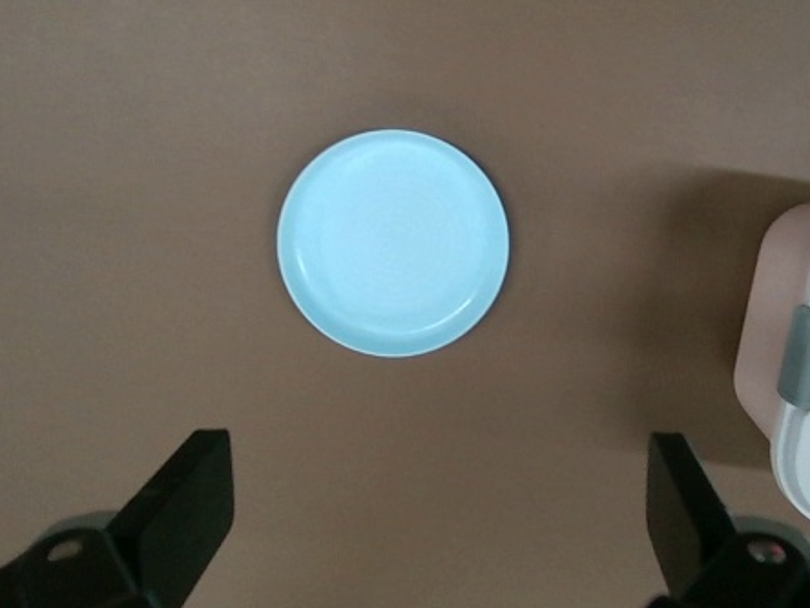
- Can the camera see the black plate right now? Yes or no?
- No
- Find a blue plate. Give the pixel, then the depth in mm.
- column 396, row 241, 588 millimeters
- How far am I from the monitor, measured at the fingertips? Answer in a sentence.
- This photo doesn't show any monitor.
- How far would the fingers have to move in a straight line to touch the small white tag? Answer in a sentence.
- There isn't a small white tag in this view.
